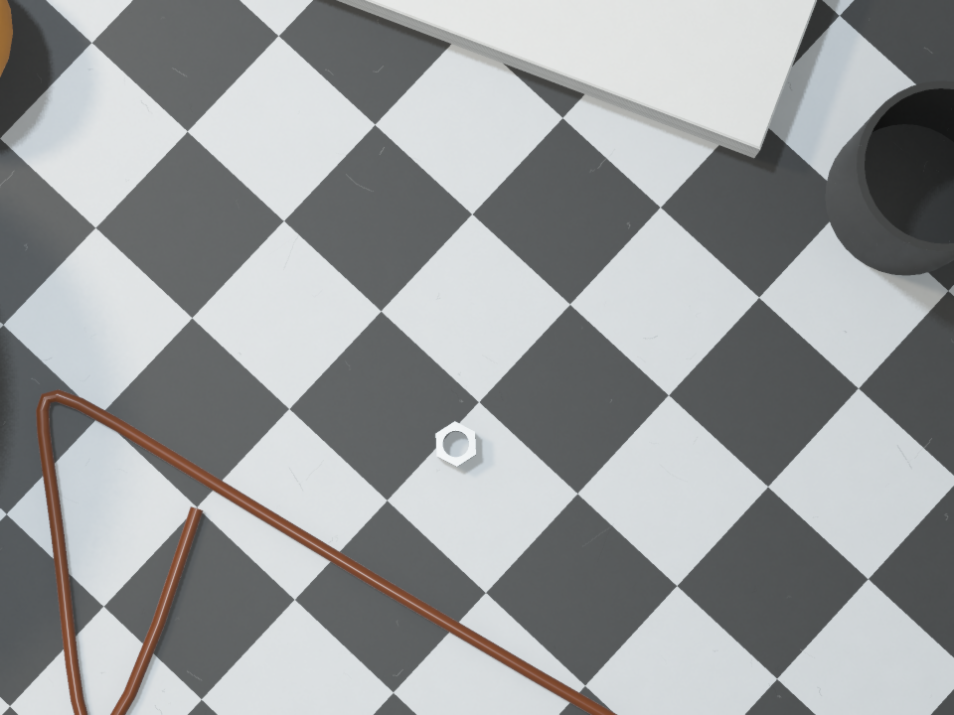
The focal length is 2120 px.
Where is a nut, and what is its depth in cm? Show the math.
Position in the image: (449, 430)
Edge pixels: (456, 422), (456, 466)
Apparent size = 466 - 422 = 44 px
Real size ~ 1.8 cm
Distance from the camera = focal length * real size / apparent size = 2120 * 1.8 / 44 = 86.7 cm
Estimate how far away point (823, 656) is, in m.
0.868
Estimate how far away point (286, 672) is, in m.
0.868
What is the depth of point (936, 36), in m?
0.889
